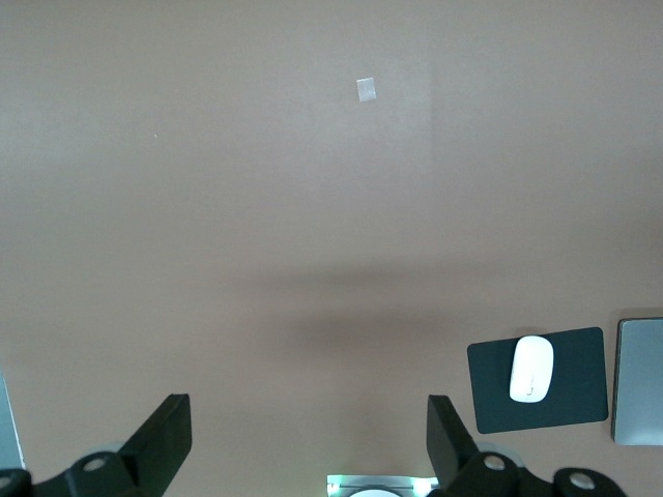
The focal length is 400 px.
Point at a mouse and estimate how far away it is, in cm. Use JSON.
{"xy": [531, 368], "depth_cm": 62.3}
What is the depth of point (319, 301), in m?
0.645
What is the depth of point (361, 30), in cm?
55.9
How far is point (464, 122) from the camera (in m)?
0.572
